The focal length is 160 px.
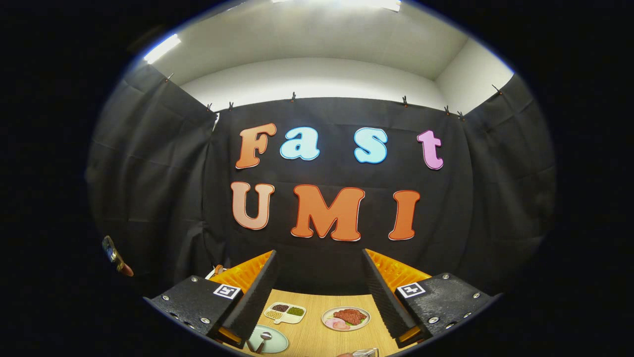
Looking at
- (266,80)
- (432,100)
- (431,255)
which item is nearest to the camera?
(431,255)

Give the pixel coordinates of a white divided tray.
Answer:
(286,312)

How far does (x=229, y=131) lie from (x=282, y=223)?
832 millimetres

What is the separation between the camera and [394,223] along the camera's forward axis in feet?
2.501

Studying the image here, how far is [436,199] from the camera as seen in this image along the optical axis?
74.8cm

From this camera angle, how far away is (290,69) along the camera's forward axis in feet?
3.535

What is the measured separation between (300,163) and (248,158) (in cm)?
34.9

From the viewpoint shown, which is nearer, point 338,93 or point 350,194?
point 350,194

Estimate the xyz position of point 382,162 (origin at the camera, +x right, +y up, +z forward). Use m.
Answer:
(0.320, 0.137, 0.809)

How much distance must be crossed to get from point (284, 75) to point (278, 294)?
1.816m

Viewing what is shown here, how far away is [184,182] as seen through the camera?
2.585ft

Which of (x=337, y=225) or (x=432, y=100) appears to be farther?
(x=432, y=100)

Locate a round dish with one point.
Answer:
(346, 317)

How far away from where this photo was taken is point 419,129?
81.2 cm

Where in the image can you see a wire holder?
(366,353)

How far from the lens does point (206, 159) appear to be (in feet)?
3.105

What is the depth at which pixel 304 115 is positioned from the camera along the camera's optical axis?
2.980ft

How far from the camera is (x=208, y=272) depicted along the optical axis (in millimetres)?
801

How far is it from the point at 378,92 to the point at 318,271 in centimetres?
141.9

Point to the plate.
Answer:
[271, 344]

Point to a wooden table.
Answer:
(317, 337)

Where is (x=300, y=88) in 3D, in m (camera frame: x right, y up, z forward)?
(-0.161, 0.845, 1.029)
